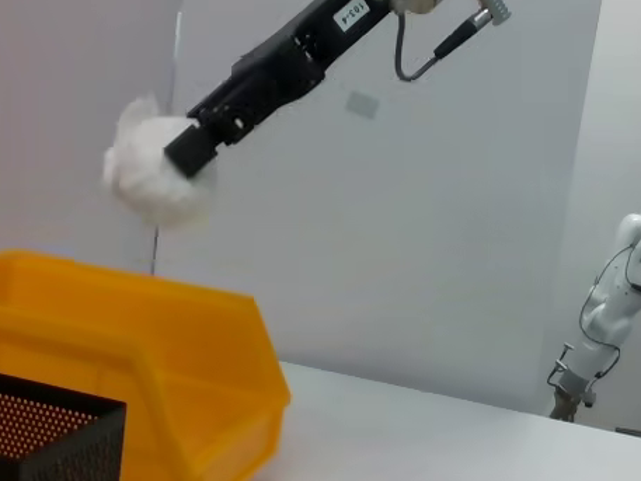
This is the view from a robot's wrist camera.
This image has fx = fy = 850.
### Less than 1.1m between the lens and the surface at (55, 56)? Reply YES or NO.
YES.

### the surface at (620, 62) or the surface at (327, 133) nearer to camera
The surface at (327, 133).

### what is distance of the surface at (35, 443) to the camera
0.37m.

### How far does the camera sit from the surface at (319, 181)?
0.83m.

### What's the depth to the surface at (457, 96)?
0.79m.

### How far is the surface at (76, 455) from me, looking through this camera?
0.33m.

